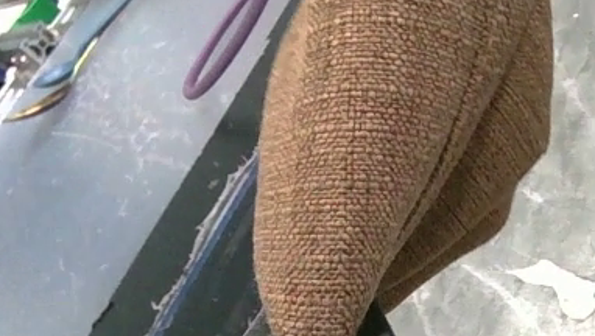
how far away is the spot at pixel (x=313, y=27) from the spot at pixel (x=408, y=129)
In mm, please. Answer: In the real scene, the spot at pixel (x=408, y=129) and the spot at pixel (x=313, y=27) are separated by 23 mm, point to point.
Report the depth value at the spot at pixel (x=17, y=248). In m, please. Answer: The distance between the lens and the spot at pixel (x=17, y=248) is 0.498 m.
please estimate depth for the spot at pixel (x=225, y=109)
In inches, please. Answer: The camera is separated from the spot at pixel (x=225, y=109) by 16.7 in.
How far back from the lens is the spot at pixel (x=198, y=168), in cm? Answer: The spot at pixel (x=198, y=168) lies at roughly 39.9 cm from the camera.
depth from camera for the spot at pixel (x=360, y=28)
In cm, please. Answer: The spot at pixel (x=360, y=28) has a depth from the camera of 11.0 cm.
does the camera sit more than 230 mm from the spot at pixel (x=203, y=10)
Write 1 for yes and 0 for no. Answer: 1
